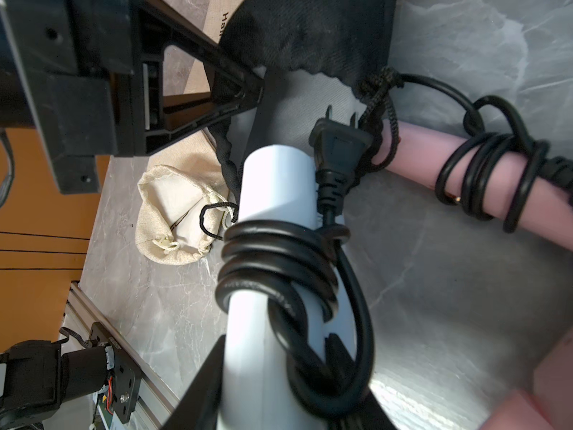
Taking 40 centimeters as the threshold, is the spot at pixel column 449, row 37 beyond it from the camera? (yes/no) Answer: No
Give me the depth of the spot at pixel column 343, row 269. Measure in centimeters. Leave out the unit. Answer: 8.7
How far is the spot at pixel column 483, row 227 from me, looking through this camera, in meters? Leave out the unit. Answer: 0.159
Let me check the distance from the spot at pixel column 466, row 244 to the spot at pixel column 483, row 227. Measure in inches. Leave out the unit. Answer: 0.6
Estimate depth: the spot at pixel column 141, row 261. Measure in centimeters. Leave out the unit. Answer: 40.4
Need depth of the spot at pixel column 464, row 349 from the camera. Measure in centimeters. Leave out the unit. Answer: 15.5
